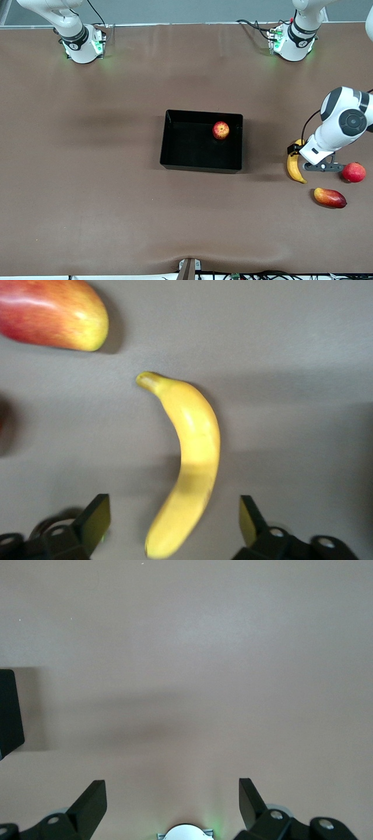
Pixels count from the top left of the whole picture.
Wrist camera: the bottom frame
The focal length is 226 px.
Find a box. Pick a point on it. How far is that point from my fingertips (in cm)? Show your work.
Where the fingertips would meet: at (173, 783), depth ≈ 16.4 cm
Box: at (9, 712), depth ≈ 59.8 cm
Ahead = object depth - fingertip depth = 59.8 - 16.4 = 43.4 cm
Right of the fingertips ≈ -46.8 cm
Down from the fingertips ≈ -2.9 cm
Straight-line distance = √(ahead² + right² + down²) = √(43.4² + (-46.8)² + (-2.9)²) = 63.9 cm
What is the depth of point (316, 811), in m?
0.730
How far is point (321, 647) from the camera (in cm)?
62.7
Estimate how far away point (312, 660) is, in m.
0.634
